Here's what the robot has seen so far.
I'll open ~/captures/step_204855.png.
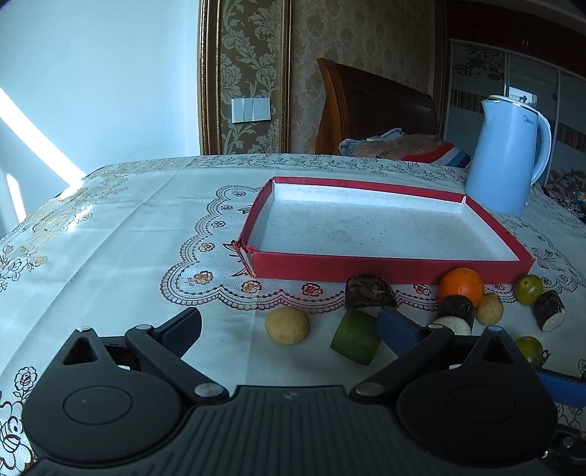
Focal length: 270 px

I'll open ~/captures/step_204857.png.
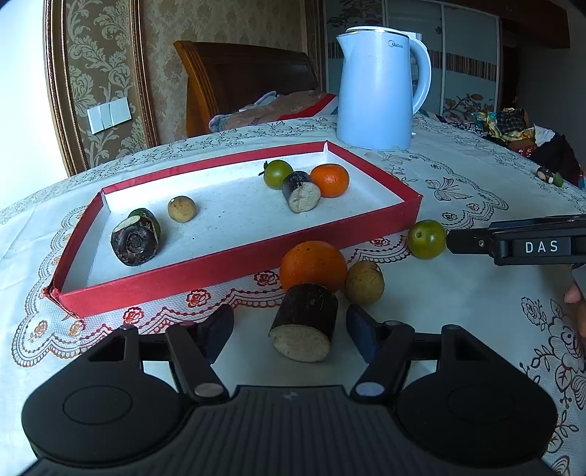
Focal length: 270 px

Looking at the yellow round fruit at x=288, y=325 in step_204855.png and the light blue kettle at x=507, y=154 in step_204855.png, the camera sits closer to the yellow round fruit.
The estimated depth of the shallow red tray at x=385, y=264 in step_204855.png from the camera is 223 millimetres.
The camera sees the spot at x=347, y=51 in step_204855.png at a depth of 1208 millimetres.
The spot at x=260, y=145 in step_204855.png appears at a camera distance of 1012 millimetres.
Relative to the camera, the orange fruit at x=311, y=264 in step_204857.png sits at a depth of 161 millimetres.
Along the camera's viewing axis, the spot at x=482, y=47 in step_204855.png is 2136 millimetres out.
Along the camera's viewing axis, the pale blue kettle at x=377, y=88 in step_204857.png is 401 millimetres out.
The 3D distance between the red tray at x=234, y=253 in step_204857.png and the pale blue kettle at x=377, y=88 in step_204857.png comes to 397 millimetres.
